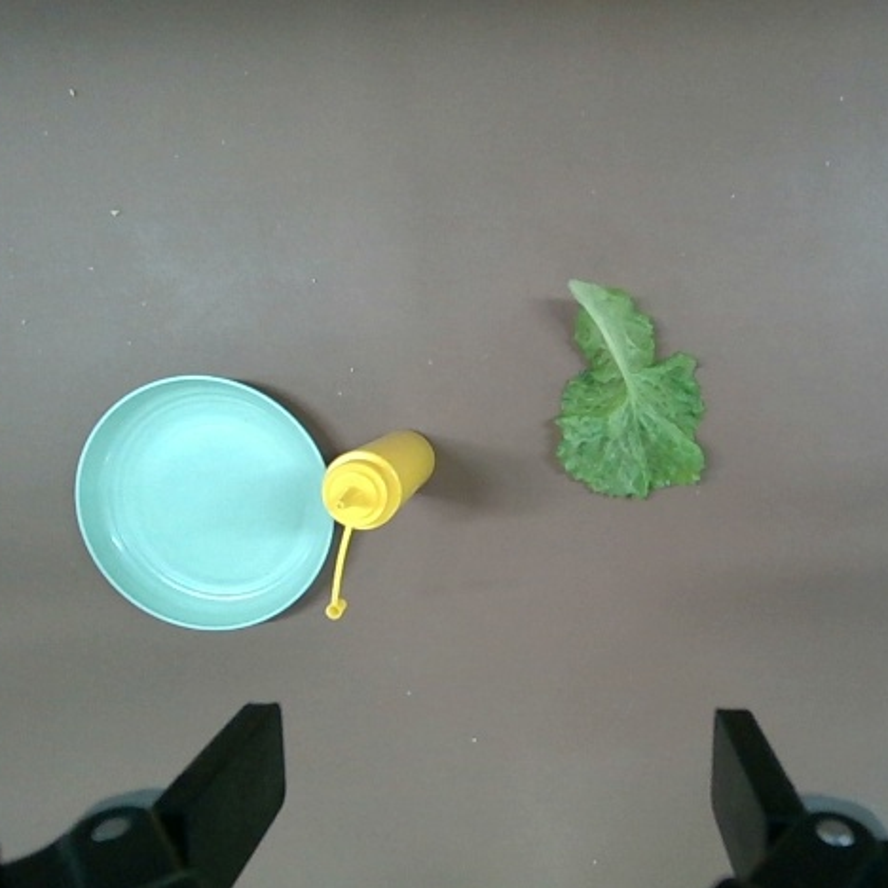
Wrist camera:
Suppose the lettuce leaf leans over sideways onto the yellow squeeze bottle located at (378, 475). Which side of the lettuce leaf should be propped, right or left, camera's view?
A: left B: right
A
From the camera's view, can you rule out the yellow squeeze bottle located at (378, 475) being to the right of the lettuce leaf?
A: no B: yes
B
